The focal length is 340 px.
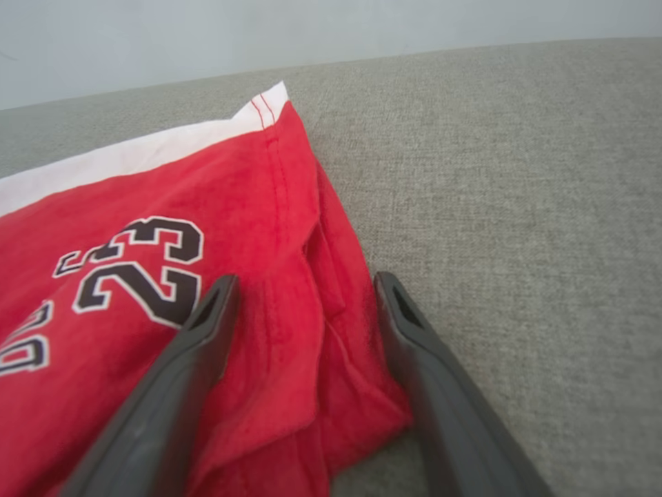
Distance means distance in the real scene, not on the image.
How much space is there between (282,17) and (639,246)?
0.373m

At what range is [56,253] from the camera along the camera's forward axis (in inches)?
4.61

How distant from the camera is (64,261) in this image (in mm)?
115

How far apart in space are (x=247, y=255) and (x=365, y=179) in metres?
0.047

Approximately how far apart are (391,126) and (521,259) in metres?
0.075

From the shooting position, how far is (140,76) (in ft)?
1.400

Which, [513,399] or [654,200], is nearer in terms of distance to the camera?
[513,399]

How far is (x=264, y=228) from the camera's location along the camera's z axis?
116 millimetres

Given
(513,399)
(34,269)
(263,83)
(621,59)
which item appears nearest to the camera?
(513,399)

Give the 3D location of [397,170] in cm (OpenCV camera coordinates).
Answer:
(2.2, -2.6, 11.6)

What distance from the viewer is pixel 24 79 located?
0.456 meters

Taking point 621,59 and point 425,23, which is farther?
point 425,23

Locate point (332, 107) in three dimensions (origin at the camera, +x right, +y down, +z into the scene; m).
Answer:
(0.000, -0.064, 0.158)

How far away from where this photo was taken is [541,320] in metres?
0.075

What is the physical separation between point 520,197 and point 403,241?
1.41 inches

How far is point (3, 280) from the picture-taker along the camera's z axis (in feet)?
0.366

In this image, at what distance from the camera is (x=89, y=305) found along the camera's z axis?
83 mm

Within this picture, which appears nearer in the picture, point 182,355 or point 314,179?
point 182,355

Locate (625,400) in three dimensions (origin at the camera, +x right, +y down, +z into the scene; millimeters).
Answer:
(56, 29, 63)

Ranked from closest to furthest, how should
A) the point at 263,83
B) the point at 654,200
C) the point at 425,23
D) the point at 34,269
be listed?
the point at 654,200 → the point at 34,269 → the point at 263,83 → the point at 425,23

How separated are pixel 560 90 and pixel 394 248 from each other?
0.327 ft

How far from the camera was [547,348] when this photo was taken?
0.233 ft

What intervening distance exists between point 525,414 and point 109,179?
166mm
